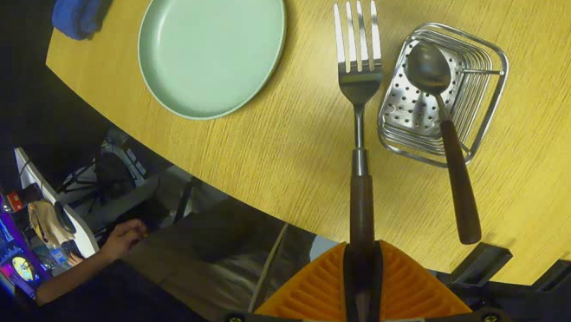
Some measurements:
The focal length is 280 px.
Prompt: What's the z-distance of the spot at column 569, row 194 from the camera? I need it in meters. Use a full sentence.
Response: Seen from the camera, the spot at column 569, row 194 lies at a depth of 0.214 meters.

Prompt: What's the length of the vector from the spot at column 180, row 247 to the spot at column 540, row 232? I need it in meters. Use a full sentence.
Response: From the spot at column 180, row 247 to the spot at column 540, row 232 it is 0.527 meters.

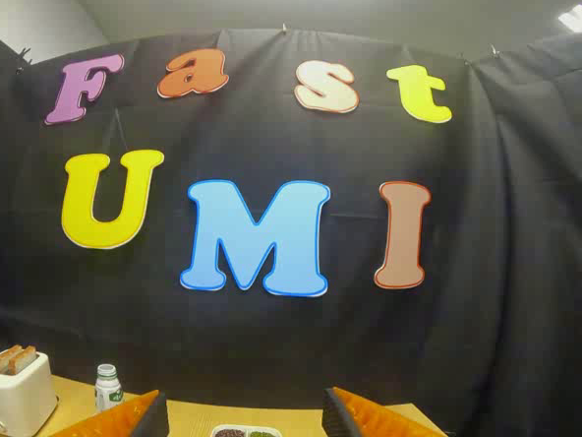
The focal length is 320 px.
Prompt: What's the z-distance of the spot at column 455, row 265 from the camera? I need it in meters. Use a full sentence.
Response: Seen from the camera, the spot at column 455, row 265 lies at a depth of 0.735 meters.

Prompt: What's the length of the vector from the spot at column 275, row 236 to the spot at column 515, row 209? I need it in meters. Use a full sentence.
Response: From the spot at column 275, row 236 to the spot at column 515, row 209 it is 0.677 meters.

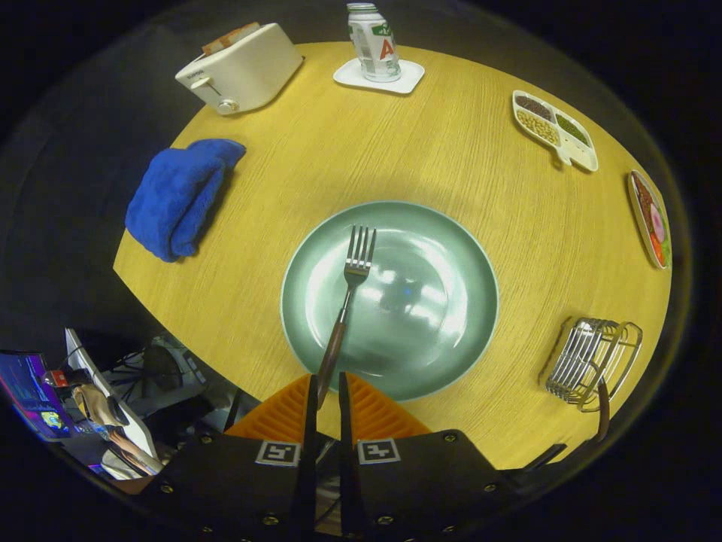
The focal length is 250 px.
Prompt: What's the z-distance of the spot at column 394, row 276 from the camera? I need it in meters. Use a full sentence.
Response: Seen from the camera, the spot at column 394, row 276 lies at a depth of 0.239 meters.

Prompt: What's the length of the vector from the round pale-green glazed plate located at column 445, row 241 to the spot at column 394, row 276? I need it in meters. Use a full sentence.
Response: From the round pale-green glazed plate located at column 445, row 241 to the spot at column 394, row 276 it is 0.065 meters.

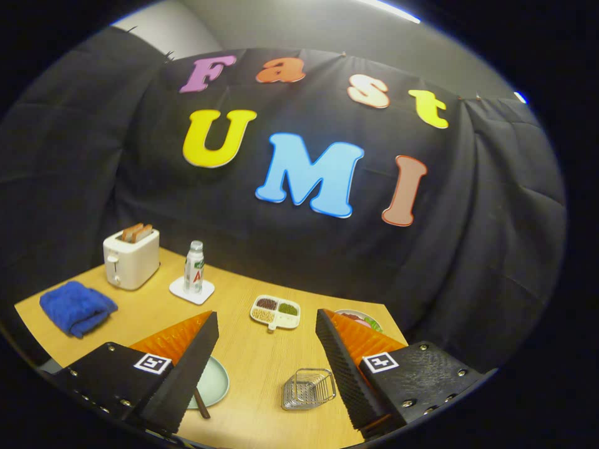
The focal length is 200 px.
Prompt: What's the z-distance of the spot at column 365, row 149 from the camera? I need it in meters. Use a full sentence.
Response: Seen from the camera, the spot at column 365, row 149 lies at a depth of 0.662 meters.

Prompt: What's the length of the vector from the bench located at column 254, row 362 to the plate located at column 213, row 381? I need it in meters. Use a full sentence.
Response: From the bench located at column 254, row 362 to the plate located at column 213, row 381 it is 0.118 meters.

